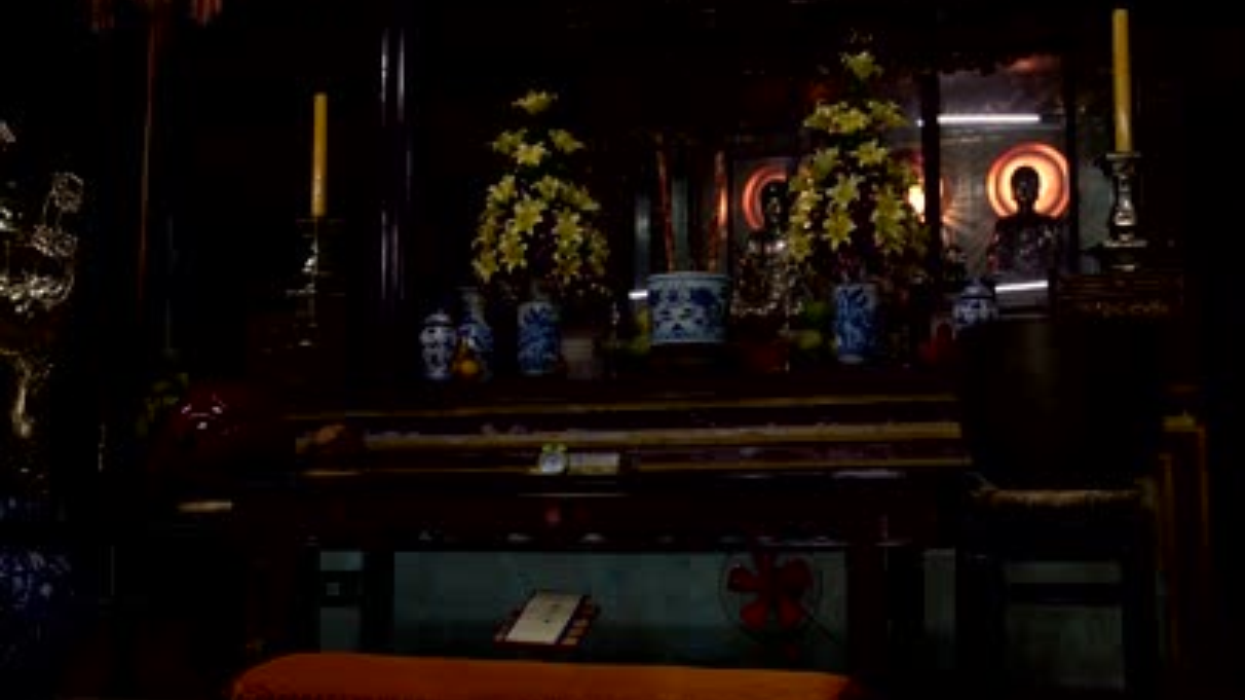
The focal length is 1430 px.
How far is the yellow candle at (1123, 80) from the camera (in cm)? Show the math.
Edges: (1120, 8), (1123, 152)
Actual span ≈ 35.8 cm
Span in the image = √((1123 − 1120)² + (152 − 8)²) = 144 px
Distance = focal length × actual span / span in the image = 1430 × 35.8 / 144 = 355.5 cm
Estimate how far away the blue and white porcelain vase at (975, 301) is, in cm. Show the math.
Edges: (973, 279), (973, 326)
Actual span ≈ 12.2 cm
Span in the image = 326 − 279 = 47 px
Distance = focal length × actual span / span in the image = 1430 × 12.2 / 47 = 371.2 cm
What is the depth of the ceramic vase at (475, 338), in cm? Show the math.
Edges: (477, 288), (469, 379)
Actual span ≈ 26.7 cm
Span in the image = √((477 − 469)² + (379 − 288)²) = 91 px
Distance = focal length × actual span / span in the image = 1430 × 26.7 / 91 = 419.6 cm
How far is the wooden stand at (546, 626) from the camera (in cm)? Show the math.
Edges: (493, 641), (599, 608)
Actual span ≈ 24.4 cm
Span in the image = √((599 − 493)² + (641 − 608)²) = 111 px
Distance = focal length × actual span / span in the image = 1430 × 24.4 / 111 = 314.3 cm
